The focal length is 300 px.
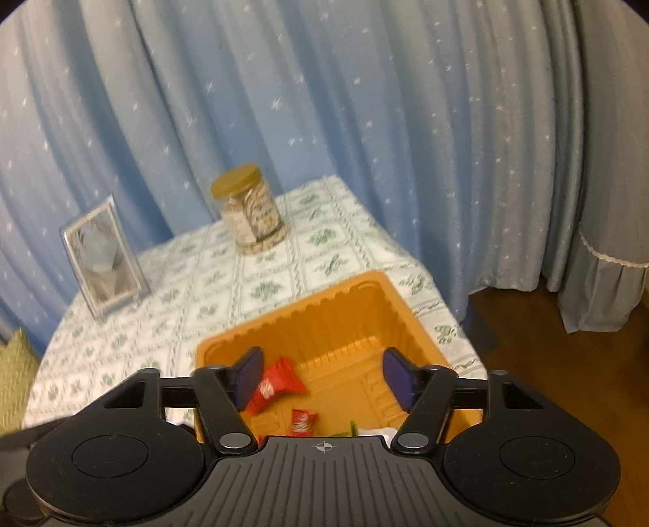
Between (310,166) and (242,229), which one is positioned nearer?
(242,229)

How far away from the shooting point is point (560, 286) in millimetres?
1041

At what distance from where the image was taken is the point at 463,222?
88.7cm

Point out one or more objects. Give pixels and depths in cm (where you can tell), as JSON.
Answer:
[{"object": "tray", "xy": [324, 316], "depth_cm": 31.4}, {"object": "green packet", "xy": [353, 427]}, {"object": "red packets", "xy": [271, 385], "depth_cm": 29.0}]

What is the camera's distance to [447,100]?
24.85 inches

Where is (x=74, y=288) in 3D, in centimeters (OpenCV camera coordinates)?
(-87.6, 2.4, 80.9)

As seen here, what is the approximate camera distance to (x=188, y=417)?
11.69 inches

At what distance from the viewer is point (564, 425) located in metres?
0.050

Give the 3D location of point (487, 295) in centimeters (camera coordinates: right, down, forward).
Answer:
(74.3, 6.6, 123.4)

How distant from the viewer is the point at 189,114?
0.590 meters

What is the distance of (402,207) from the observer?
0.908m

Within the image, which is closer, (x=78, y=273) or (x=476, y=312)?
(x=78, y=273)

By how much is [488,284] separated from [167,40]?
145.8cm

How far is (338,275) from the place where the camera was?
16.40 inches

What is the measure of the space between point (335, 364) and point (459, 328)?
13.9 centimetres

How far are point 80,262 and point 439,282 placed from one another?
1.099 metres

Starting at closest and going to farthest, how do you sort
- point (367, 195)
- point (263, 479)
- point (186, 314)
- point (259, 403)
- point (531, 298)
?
point (263, 479)
point (259, 403)
point (186, 314)
point (367, 195)
point (531, 298)

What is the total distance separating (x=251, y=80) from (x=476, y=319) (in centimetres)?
118.4
